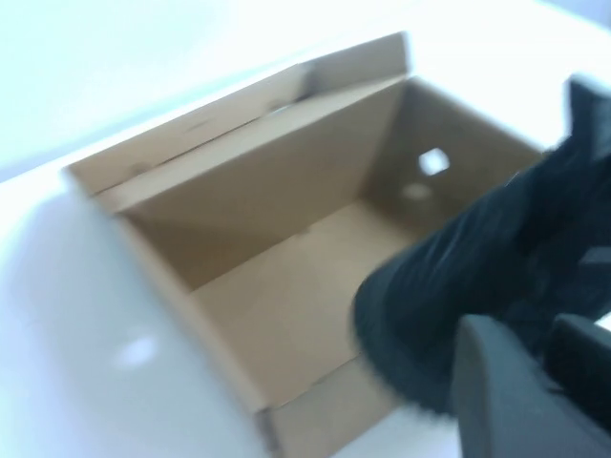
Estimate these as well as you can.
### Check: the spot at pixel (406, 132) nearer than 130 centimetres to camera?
yes

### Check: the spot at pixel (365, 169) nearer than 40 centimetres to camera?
no

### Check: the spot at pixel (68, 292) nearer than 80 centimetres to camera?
yes

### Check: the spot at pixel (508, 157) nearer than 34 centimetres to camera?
no

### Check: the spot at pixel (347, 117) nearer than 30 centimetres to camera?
no

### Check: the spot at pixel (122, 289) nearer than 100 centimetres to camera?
yes

